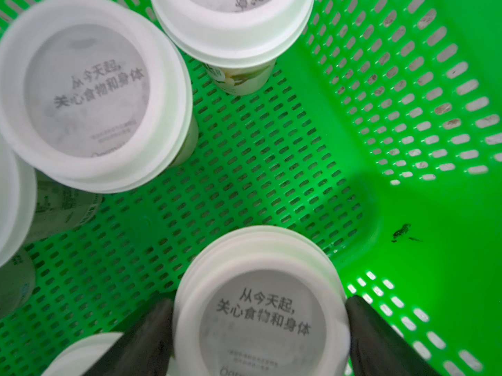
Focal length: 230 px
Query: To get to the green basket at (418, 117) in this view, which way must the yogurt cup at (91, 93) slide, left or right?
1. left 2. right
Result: 2
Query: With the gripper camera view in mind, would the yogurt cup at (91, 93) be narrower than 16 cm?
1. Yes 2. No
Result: 1
